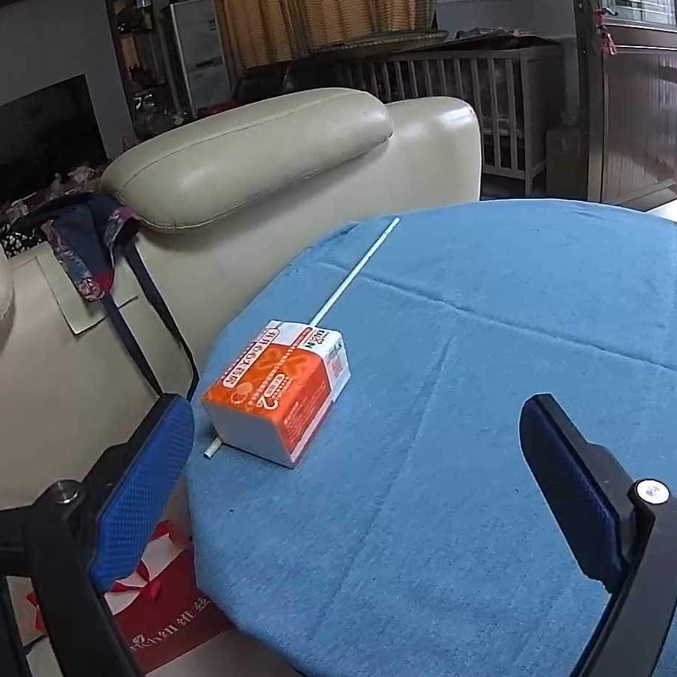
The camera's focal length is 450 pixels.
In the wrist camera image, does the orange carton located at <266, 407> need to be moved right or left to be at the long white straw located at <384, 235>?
right
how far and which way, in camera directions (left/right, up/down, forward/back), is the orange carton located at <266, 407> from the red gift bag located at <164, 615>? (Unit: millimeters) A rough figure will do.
250 right, 470 up, 191 back
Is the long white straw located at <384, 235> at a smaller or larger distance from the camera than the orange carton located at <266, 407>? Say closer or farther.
farther
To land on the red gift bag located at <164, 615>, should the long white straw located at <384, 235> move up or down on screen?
down
